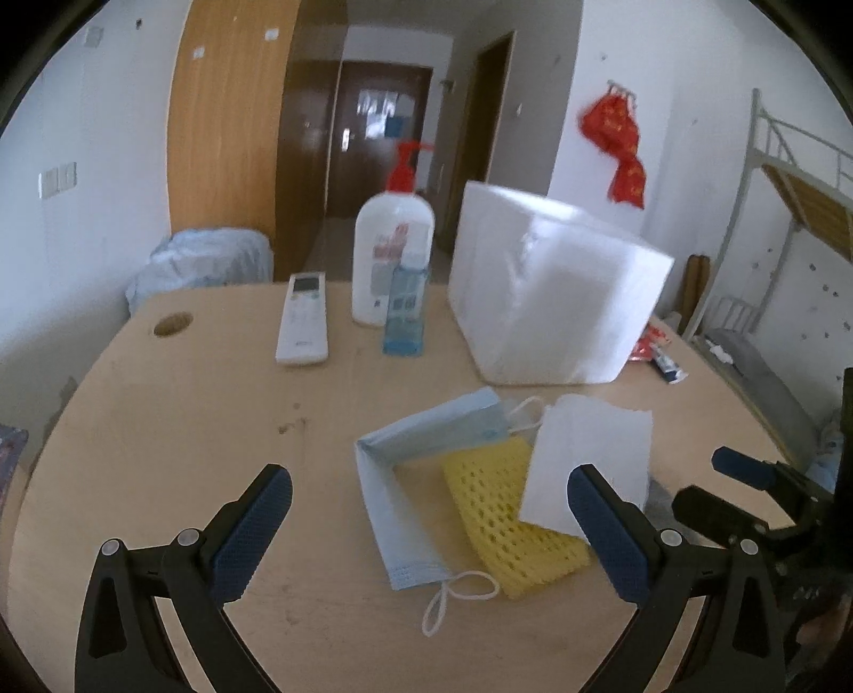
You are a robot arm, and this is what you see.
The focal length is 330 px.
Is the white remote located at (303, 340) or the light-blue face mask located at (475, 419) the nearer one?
It's the light-blue face mask.

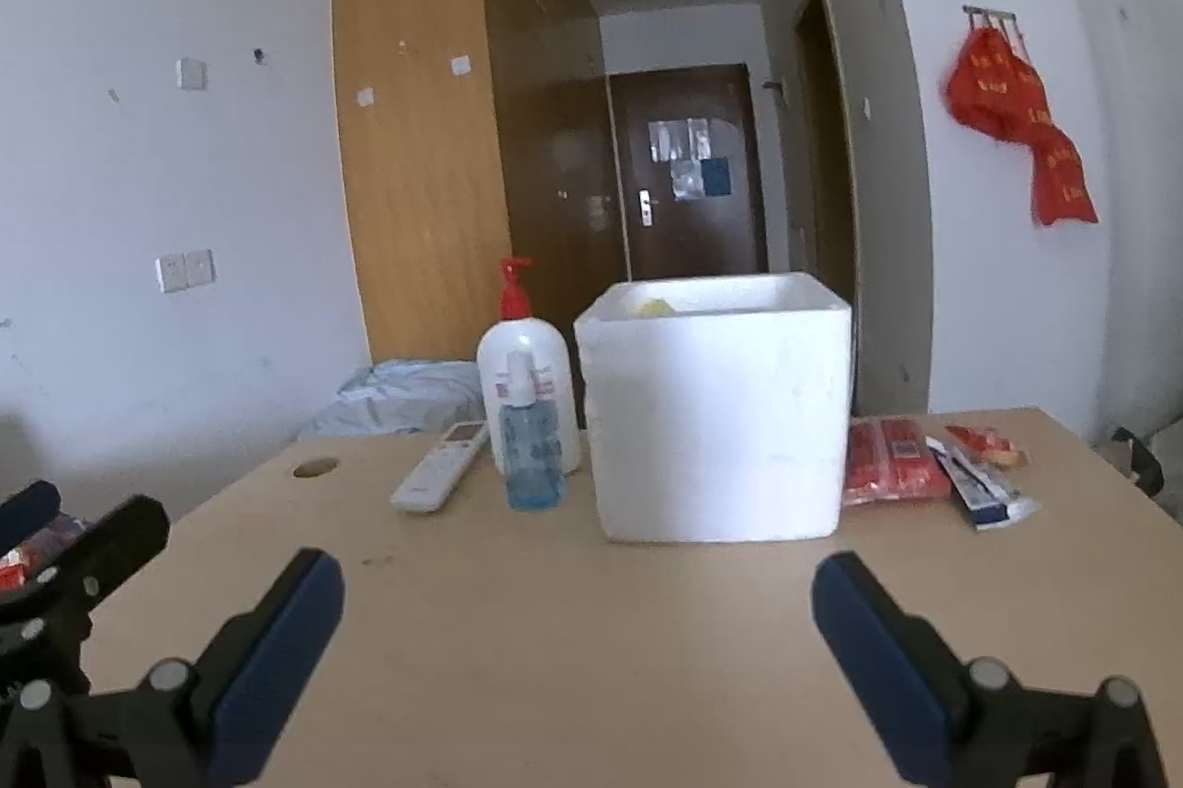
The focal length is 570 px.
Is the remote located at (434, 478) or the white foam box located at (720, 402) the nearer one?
It's the white foam box.

